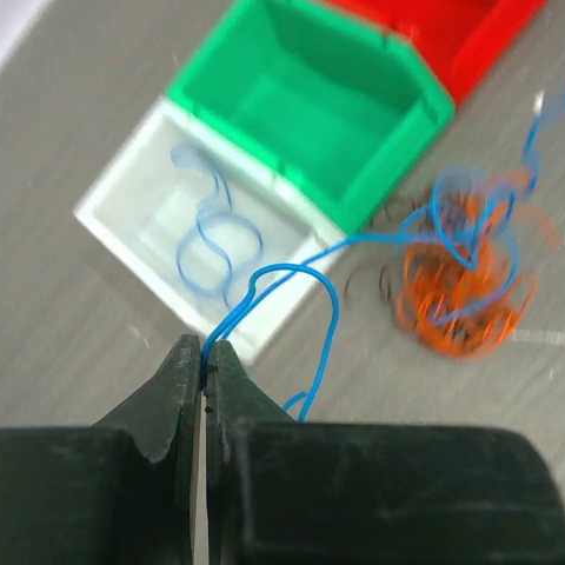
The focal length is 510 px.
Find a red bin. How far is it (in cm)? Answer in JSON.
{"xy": [443, 30], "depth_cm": 40.8}
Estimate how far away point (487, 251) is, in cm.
36.5
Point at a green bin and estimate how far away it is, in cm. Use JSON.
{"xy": [318, 91], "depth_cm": 44.0}
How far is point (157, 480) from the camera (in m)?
0.046
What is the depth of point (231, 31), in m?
0.402
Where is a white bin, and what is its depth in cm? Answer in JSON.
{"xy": [138, 208], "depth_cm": 45.5}
